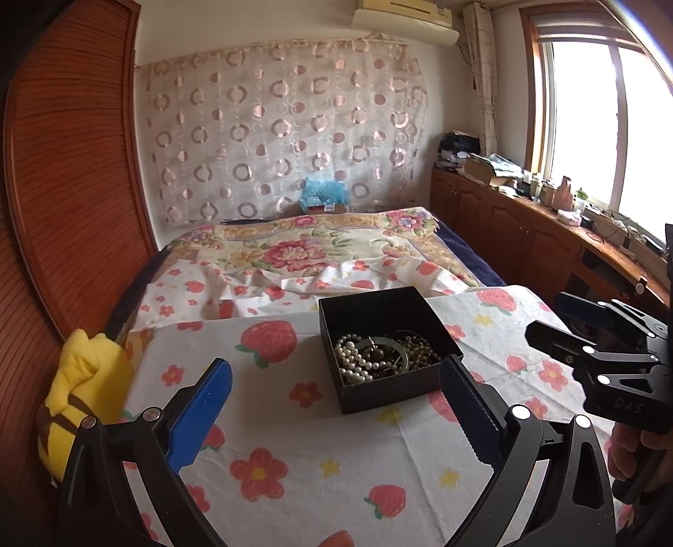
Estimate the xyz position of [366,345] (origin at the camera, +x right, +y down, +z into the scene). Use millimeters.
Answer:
(35, 67, 286)

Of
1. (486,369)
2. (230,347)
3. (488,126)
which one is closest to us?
(486,369)

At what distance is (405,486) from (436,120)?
94.98 inches

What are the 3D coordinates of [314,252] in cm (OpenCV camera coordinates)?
(-9.3, -14.6, 112.2)

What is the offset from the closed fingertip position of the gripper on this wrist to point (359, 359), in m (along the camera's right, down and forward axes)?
(0.025, 0.044, 0.137)

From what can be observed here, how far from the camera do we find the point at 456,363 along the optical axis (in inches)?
3.79

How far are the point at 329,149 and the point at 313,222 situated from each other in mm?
886

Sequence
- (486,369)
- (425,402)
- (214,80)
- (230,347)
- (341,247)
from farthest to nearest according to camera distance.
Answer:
(214,80), (341,247), (230,347), (486,369), (425,402)

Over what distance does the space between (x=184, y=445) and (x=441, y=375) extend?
0.350 feet

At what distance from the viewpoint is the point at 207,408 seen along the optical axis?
81mm

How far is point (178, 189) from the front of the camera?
171.5 centimetres

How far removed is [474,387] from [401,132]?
2.196 metres

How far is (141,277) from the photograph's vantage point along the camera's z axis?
85.6 cm

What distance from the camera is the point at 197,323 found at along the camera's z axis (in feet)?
1.159

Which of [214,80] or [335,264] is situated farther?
[214,80]

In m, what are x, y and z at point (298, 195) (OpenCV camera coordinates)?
(-0.304, -0.742, 2.002)

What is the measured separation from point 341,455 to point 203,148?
211.2 cm

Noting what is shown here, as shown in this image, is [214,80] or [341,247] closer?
[341,247]

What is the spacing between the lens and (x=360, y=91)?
1.575m

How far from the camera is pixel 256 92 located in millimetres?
1451

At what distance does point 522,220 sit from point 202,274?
5.515 ft

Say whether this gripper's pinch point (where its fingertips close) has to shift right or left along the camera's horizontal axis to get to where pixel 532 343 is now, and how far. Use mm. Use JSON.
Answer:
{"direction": "right", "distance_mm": 126}

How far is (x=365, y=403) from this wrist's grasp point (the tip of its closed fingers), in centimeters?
13.4

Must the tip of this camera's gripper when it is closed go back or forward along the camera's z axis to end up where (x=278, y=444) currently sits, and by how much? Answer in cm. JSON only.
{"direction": "forward", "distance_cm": 8.3}

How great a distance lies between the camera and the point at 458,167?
5.887 feet

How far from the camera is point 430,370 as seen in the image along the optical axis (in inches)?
8.96

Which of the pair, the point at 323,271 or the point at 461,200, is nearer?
the point at 323,271
